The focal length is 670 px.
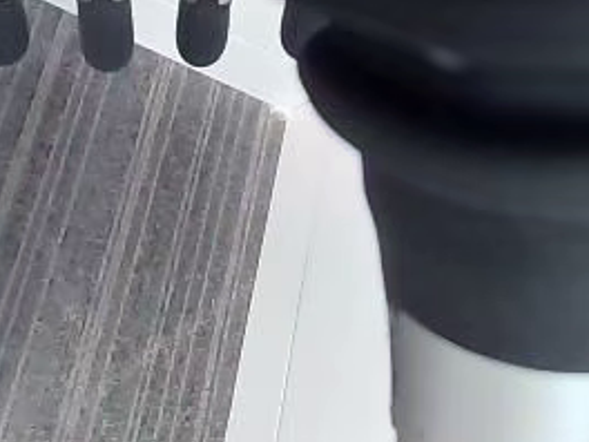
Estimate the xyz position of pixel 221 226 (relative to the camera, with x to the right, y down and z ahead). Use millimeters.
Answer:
(-80, 2, 738)

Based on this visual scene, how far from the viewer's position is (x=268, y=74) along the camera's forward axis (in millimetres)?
714

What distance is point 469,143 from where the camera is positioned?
0.07 metres

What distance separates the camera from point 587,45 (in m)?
0.06

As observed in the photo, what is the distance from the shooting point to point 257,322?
2.373 feet

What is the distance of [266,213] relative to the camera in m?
0.77

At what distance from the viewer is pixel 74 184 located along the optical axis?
659 millimetres

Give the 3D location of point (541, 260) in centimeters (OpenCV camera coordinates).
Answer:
(2.3, 0.3, 6.9)

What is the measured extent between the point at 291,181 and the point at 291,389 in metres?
0.22

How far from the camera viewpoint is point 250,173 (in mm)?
764

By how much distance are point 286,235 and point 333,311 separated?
0.419ft

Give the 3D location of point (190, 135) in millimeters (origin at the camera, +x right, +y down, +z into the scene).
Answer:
(-115, -97, 730)

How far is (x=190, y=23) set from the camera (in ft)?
0.59

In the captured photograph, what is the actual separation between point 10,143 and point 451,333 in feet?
2.07

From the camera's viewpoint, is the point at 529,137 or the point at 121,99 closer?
the point at 529,137

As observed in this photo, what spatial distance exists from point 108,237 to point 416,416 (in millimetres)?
620

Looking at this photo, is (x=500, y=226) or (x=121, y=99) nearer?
(x=500, y=226)

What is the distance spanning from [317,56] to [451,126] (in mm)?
21

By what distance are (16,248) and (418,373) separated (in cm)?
60.7

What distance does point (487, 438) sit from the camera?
0.08 m
